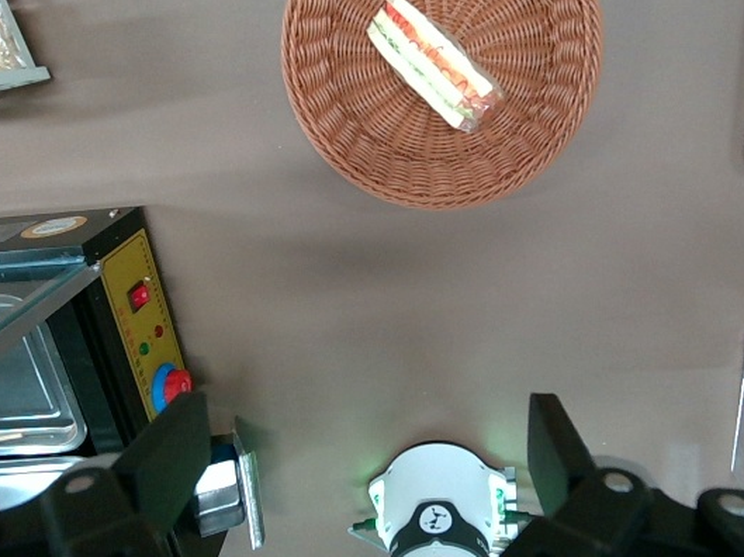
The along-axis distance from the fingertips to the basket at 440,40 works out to 32.6 cm.
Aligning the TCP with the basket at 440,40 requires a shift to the right.
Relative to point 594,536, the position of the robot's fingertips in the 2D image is higher.
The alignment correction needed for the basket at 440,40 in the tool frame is 3.7 cm right and 15.8 cm up.
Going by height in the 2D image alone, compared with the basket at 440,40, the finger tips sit lower.
